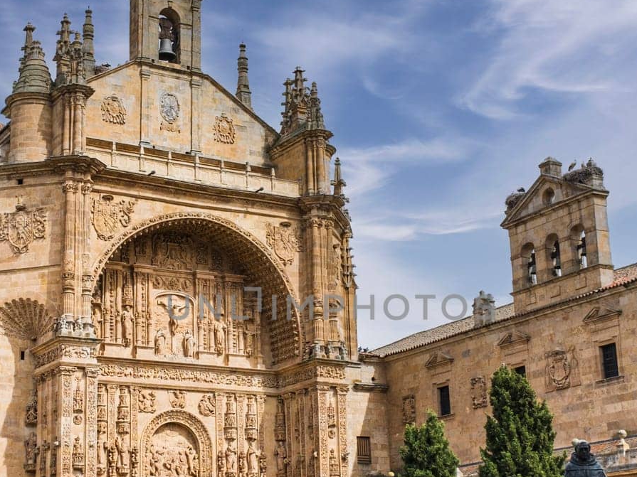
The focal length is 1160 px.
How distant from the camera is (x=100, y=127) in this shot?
3487 centimetres

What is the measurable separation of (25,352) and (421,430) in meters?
11.2

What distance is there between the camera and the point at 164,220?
34347mm

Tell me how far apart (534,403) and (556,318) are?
8.68m

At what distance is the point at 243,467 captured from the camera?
3490 cm

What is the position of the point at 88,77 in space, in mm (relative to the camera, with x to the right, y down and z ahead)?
(-6892, -4831, 35050)

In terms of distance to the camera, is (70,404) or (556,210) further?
(556,210)

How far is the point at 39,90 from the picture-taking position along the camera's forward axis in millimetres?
33713

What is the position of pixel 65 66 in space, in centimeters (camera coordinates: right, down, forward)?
(-727, -494, 3365)

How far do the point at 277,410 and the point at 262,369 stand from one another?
1379 millimetres

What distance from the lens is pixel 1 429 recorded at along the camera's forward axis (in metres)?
30.9

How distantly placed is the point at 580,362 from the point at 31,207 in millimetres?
16208

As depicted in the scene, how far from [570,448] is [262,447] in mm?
9595

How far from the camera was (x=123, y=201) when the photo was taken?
111 feet

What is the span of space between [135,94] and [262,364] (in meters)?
9.25

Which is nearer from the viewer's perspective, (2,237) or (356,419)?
(2,237)

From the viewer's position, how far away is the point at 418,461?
2891 centimetres

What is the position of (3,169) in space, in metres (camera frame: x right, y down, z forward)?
(-8.72, -1.90, 32.27)

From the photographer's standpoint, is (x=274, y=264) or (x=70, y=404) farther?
(x=274, y=264)

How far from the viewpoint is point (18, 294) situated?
3166cm

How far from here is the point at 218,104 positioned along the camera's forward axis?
123 feet
